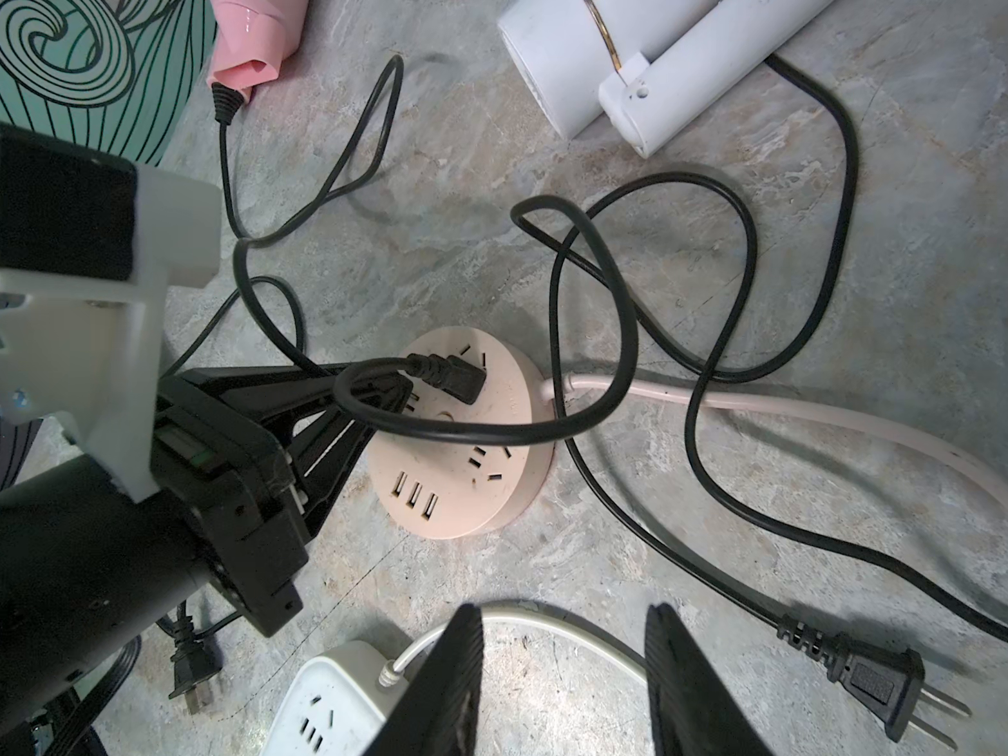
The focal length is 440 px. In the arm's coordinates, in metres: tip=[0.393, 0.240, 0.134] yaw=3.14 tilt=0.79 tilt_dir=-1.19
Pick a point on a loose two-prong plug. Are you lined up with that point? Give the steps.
Loose two-prong plug: at (875, 682)
Spot straight below the gripper: (650, 561)
Error right in the image ~ 0.083 m
Error up in the image ~ -0.034 m
Image right, in the arm's axes = (cos(yaw), sin(yaw)) = (cos(3.14), sin(3.14)) = (-1.000, 0.002)
Image up, in the arm's axes = (-sin(yaw), cos(yaw)) = (-0.002, -1.000)
Move = error right * image right + error up * image up = 0.083 * (-1.000, 0.002) + (-0.034) * (-0.002, -1.000) = (-0.083, 0.034) m
New position = tip + move = (0.393, 0.240) + (-0.083, 0.034) = (0.310, 0.274) m
Length of the move = sqrt((-0.083)**2 + 0.034**2) = 0.090 m
Lined up (within 0.02 m)? 0.090 >= 0.02, so no
